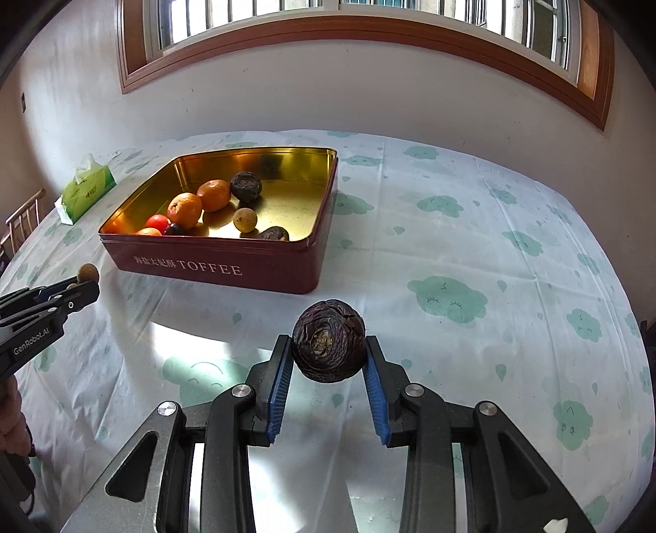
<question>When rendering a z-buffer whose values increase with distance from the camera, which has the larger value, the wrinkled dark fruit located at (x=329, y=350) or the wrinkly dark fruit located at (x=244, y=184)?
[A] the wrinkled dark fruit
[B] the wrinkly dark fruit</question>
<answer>B</answer>
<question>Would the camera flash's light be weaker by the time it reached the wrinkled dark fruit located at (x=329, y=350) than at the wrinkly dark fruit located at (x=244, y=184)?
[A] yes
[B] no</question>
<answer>B</answer>
